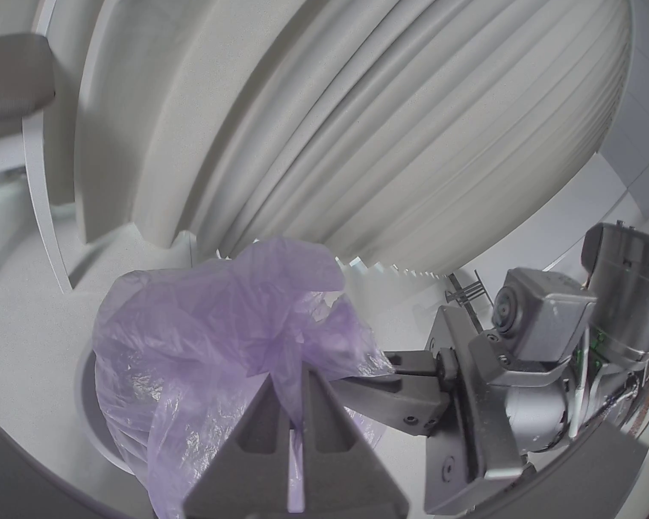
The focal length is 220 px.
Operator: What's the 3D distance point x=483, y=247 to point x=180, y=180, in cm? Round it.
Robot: 269 cm
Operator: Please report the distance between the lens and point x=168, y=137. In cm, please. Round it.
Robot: 33 cm
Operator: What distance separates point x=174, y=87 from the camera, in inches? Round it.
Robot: 11 in
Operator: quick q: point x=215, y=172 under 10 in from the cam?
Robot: No
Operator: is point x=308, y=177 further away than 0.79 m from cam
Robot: No
